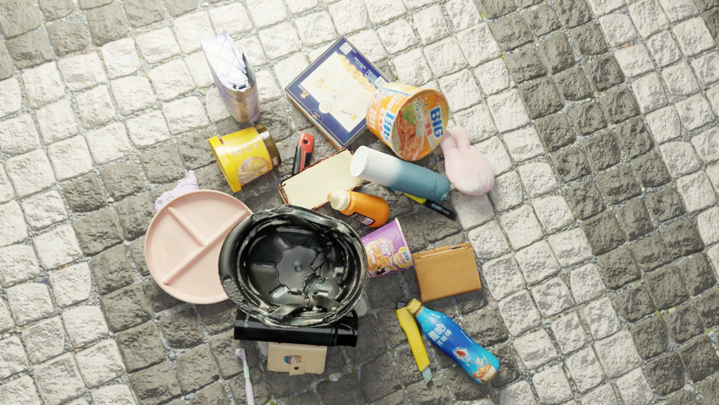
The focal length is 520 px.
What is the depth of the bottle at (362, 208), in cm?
104.4
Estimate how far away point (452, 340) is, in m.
1.028
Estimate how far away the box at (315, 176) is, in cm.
106.0
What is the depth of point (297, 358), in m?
1.017
